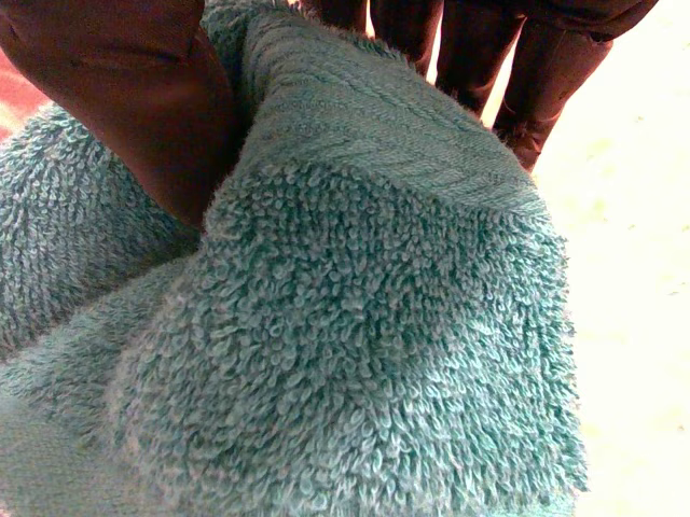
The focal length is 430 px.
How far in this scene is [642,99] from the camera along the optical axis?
55.1 cm

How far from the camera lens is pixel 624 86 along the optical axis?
0.560 meters

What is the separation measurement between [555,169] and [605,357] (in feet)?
0.869

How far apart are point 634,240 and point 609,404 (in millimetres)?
220

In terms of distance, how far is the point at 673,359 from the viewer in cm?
53.0

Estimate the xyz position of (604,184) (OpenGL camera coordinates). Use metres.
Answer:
(0.355, 0.095, -0.569)

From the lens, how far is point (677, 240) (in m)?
0.531

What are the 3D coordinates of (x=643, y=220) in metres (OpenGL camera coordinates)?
(0.393, 0.045, -0.548)

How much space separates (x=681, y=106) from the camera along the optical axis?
0.531m

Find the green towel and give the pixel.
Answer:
[377, 357]

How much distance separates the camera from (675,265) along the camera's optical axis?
532mm

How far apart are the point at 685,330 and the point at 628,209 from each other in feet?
0.543

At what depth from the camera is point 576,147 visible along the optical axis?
23.05 inches

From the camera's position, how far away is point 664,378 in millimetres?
534

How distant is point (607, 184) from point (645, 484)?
392 mm
